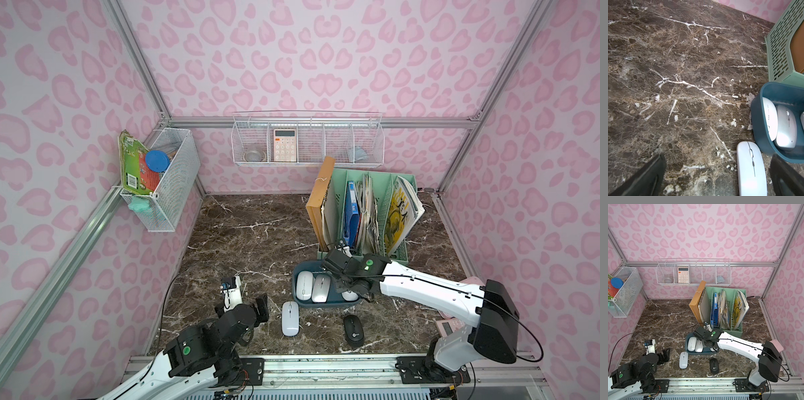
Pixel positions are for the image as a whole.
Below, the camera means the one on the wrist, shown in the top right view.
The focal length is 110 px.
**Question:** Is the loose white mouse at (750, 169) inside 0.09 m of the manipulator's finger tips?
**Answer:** no

